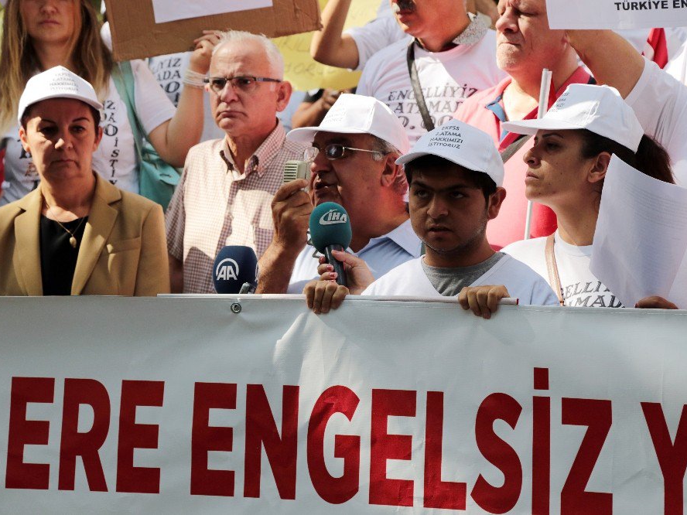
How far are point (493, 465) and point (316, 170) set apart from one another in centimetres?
296

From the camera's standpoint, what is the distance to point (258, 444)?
7482 millimetres

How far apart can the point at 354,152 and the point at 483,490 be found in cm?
302

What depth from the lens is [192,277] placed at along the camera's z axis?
1079 cm

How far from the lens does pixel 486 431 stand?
7185mm

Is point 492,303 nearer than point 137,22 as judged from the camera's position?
Yes

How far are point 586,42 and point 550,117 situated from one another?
639 mm

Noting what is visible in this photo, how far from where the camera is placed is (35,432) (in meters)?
7.78

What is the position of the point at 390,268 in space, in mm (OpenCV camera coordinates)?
(190, 46, 9647)

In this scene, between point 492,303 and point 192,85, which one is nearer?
point 492,303

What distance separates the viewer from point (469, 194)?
8.18m

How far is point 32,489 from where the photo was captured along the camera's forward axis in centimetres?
768

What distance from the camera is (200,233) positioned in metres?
10.9

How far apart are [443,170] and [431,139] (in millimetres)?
161

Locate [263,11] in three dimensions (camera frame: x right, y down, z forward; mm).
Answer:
(-367, -1126, 10909)

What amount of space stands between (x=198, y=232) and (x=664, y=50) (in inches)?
106

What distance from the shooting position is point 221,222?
35.8ft

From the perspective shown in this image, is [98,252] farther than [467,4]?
No

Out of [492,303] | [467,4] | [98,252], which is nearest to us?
[492,303]

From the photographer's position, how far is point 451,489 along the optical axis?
7182 mm

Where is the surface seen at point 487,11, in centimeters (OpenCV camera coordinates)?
(74, -126, 1220)

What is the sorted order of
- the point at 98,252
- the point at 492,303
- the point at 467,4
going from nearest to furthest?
the point at 492,303 < the point at 98,252 < the point at 467,4

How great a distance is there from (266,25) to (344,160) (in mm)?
1279
